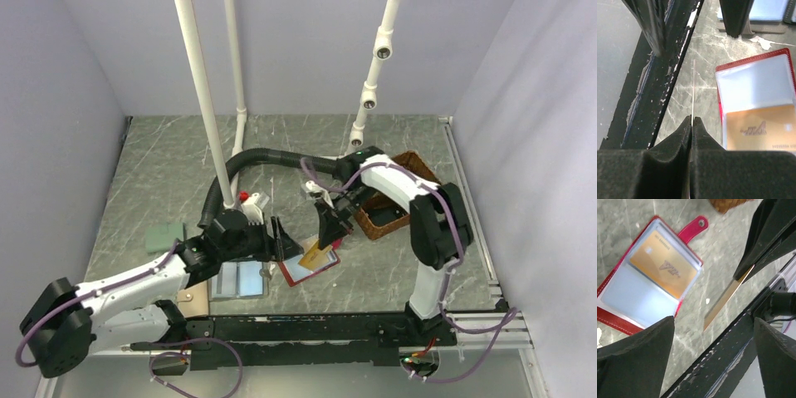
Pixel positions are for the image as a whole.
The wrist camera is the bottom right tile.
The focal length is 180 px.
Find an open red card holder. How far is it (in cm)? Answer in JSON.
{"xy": [598, 316], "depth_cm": 19.8}
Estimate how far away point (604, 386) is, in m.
0.063
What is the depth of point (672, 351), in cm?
27.3
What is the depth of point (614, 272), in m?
0.208
